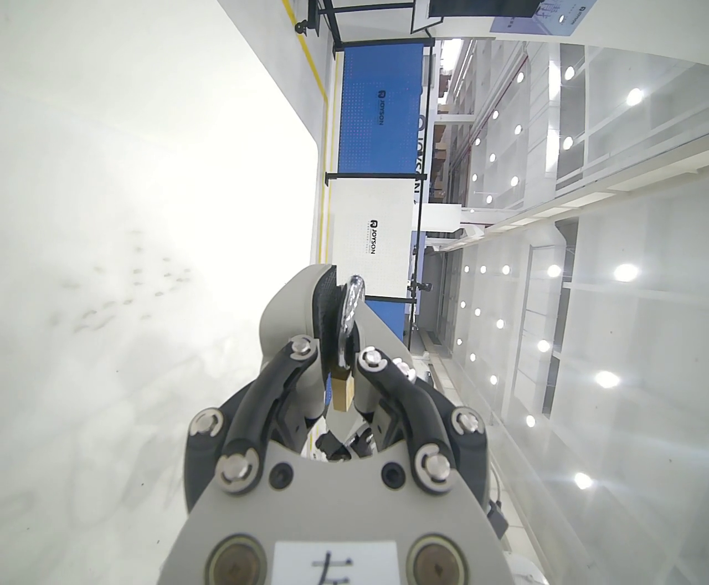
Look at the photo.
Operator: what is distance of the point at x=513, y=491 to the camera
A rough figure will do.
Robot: 4.5 metres
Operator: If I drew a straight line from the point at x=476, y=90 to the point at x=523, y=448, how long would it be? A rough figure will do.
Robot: 6.8 metres
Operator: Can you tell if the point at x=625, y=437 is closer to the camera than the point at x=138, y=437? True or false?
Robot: False
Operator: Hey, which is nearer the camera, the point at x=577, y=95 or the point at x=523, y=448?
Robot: The point at x=577, y=95
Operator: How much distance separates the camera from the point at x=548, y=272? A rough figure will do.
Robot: 4.3 metres
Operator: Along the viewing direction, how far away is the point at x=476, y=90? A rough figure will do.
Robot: 5.0 metres
